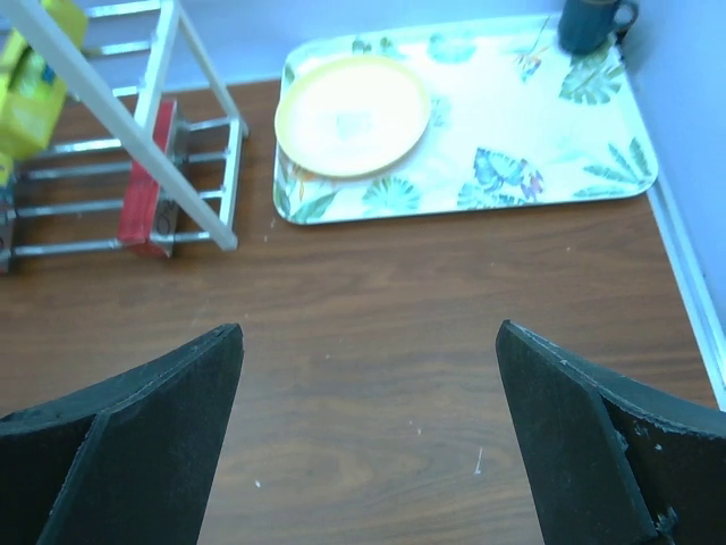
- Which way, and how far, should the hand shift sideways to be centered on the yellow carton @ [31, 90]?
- Left 11.2 inches
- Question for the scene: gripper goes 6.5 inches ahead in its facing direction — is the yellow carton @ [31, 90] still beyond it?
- Yes
